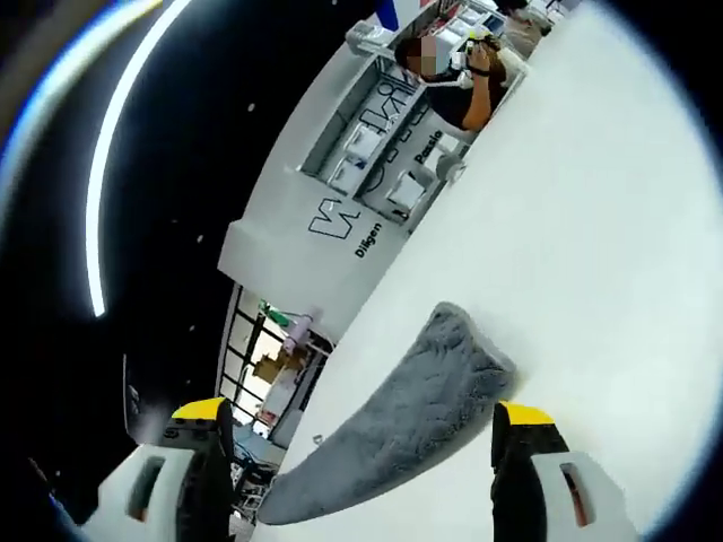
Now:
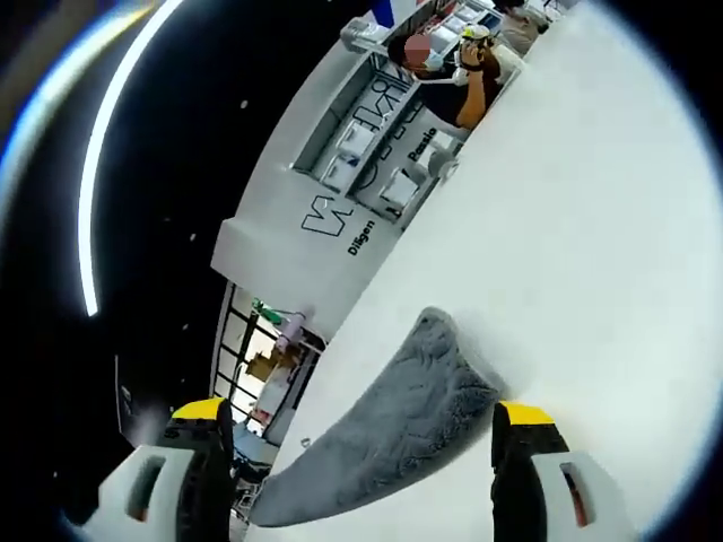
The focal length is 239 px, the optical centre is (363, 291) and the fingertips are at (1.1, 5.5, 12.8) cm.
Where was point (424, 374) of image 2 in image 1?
[439, 364]
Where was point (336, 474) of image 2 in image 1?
[352, 466]
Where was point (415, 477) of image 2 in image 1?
[432, 461]
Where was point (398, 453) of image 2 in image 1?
[416, 438]
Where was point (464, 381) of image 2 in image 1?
[480, 364]
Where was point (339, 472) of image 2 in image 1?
[356, 463]
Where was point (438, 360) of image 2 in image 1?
[453, 350]
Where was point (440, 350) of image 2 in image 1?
[454, 341]
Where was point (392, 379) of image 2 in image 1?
[407, 373]
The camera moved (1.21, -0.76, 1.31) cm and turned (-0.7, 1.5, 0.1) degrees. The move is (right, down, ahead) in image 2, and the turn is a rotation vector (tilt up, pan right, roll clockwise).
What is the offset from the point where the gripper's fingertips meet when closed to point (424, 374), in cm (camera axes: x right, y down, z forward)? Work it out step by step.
Match in image 1: (439, 364)
Lens distortion: small
With the camera's turn undone = (439, 364) rotated by (0.7, -1.5, -0.1) degrees = (432, 360)
Parallax in y = 360 - 374 = -14 px
Pixels from centre = 360 - 291 = 69 px
Depth = (focal length × move down - pixels from centre × move ahead) / parallax = (239 × (-0.76) - 69 × 1.31) / (-14) = (-181.64 - 90.39) / (-14) = -272.03 / (-14) = 19.4 cm
Right of the camera ≈ 5.3 cm
Down from the camera ≈ 7.2 cm
From the fingertips = (right, down, depth) - fingertips = (5.3, 7.2, 19.4) - (1.1, 5.5, 12.8) = (4.2, 1.7, 6.6) cm
Would closing now pinch that exact spot? no
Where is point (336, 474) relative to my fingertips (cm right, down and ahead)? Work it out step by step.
Match in image 1: (352, 466)
Lens distortion: too large to triangulate
Estimated depth ≈ 21.0 cm
Right of the camera ≈ -3.0 cm
Down from the camera ≈ 20.7 cm
From the fingertips = (right, down, depth) - fingertips = (-3.0, 20.7, 21.0) - (1.1, 5.5, 12.8) = (-4.1, 15.2, 8.2) cm
Would closing now pinch that exact spot? no
